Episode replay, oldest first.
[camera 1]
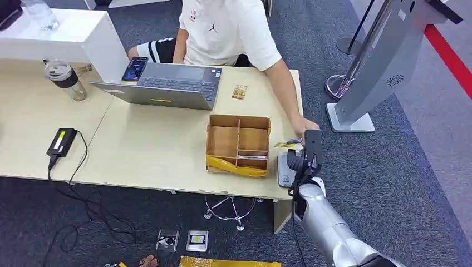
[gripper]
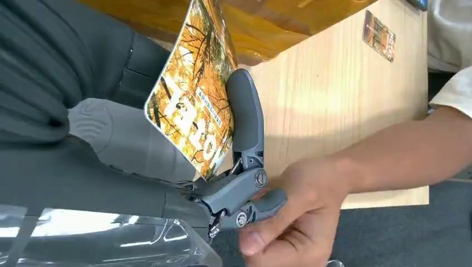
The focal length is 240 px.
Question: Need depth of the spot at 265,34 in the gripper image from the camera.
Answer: 18.1 centimeters

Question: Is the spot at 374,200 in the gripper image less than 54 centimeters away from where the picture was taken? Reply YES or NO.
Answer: YES

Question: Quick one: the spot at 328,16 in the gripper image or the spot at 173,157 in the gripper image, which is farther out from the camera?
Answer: the spot at 173,157 in the gripper image

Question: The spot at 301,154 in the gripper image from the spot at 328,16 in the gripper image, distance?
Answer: 14.5 centimeters

